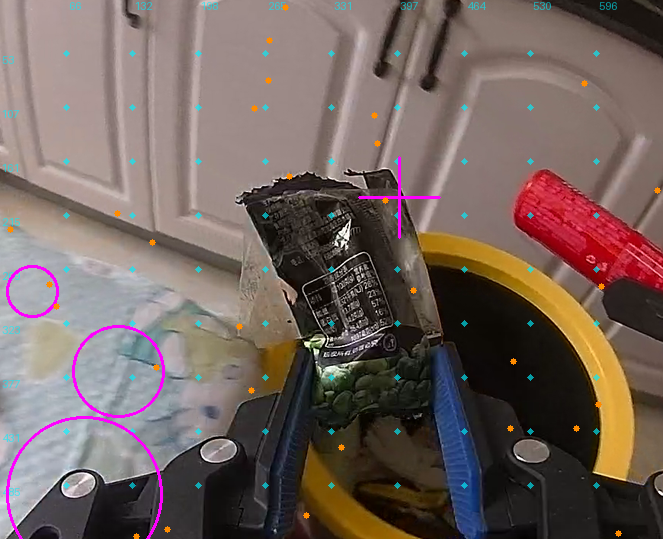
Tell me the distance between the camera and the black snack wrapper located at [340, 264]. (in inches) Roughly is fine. 5
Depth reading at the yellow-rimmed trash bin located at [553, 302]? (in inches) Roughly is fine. 14
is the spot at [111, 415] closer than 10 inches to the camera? yes
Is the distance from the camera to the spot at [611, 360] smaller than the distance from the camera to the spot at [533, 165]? yes
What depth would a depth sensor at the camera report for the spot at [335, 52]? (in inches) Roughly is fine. 22
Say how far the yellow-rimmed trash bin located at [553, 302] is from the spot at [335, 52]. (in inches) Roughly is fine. 16
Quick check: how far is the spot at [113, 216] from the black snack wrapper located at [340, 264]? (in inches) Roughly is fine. 39
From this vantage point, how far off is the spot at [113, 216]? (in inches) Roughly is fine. 38
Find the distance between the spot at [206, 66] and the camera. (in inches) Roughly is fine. 25
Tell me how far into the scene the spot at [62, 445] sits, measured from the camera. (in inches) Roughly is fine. 7
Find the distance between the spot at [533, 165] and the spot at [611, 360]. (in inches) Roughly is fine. 14
